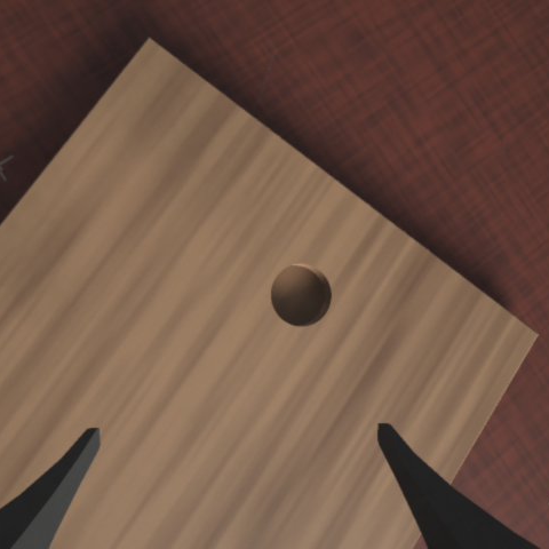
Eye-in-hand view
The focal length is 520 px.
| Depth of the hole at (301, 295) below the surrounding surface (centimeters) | 0.6 centimeters |
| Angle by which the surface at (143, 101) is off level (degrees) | 0° |
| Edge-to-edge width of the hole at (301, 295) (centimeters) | 1.8 centimeters |
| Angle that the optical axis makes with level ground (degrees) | 76° |
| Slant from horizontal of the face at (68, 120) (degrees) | 0° |
